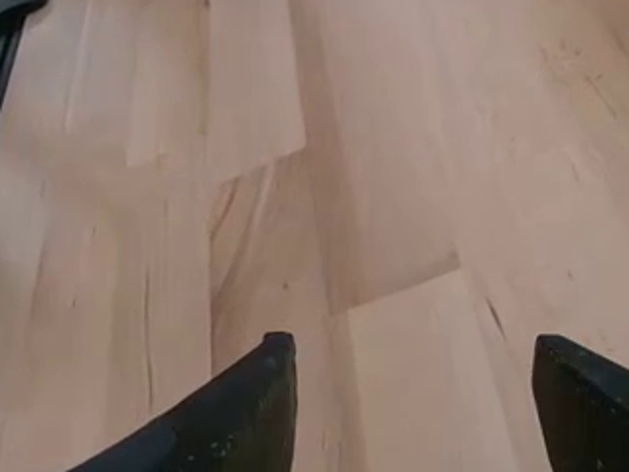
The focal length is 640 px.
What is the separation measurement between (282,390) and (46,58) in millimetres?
379

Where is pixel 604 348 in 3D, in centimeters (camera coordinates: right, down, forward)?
(7.8, 3.0, 16.6)

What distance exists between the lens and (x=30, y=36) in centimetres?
43.7

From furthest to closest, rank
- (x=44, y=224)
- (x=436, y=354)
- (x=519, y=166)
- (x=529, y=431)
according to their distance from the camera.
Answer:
(x=44, y=224) > (x=519, y=166) > (x=436, y=354) > (x=529, y=431)

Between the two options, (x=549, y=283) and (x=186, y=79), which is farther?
(x=186, y=79)

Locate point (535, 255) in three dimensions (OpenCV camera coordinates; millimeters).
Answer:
(67, 6, 189)

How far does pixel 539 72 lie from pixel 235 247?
0.424 feet

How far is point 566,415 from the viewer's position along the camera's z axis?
0.090 metres

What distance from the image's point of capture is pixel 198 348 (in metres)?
0.232

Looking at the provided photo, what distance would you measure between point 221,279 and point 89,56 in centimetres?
20.9

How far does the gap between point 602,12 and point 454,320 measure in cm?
12.8

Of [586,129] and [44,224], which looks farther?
[44,224]

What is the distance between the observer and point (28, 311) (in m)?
0.286

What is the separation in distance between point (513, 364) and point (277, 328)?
8.2 centimetres

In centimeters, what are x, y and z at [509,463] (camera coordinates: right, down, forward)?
(5.1, 5.9, 16.3)

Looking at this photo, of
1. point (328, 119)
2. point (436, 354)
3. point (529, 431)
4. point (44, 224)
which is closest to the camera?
point (529, 431)

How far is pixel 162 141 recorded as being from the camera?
307mm

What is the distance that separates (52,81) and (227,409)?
360mm

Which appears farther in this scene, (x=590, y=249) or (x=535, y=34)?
(x=535, y=34)

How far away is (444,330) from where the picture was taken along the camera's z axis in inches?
7.50

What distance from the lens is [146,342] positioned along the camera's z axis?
0.803 ft

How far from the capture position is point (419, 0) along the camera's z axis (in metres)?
0.275

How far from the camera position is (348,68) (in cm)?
27.3
